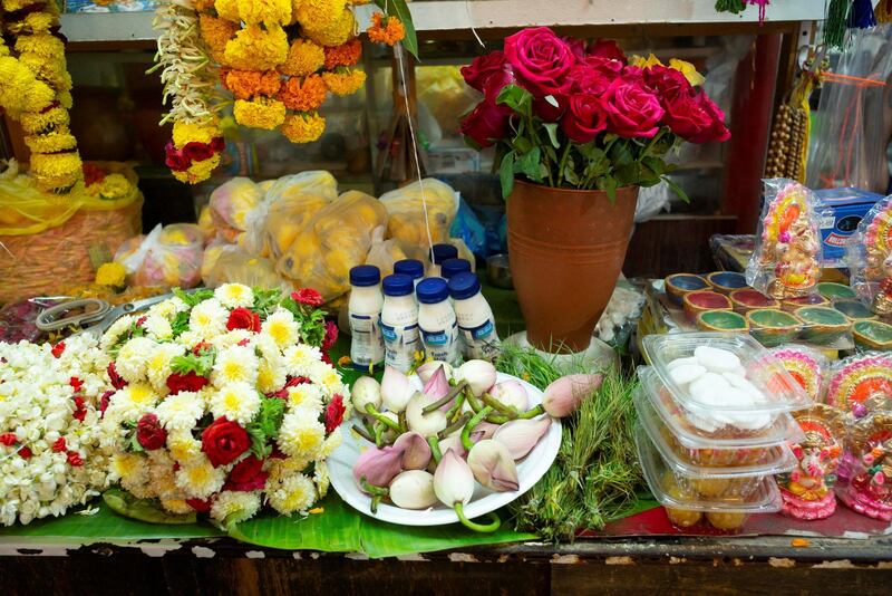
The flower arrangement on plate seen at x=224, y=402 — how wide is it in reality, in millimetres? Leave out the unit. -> 244
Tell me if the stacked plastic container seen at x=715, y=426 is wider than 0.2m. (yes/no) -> No
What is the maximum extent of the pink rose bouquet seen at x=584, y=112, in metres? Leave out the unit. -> 0.274
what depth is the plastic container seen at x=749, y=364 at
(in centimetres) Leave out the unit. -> 87.3
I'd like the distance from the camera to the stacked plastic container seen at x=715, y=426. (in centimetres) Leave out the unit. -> 79.0
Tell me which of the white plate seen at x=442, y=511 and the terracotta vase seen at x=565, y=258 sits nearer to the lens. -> white plate
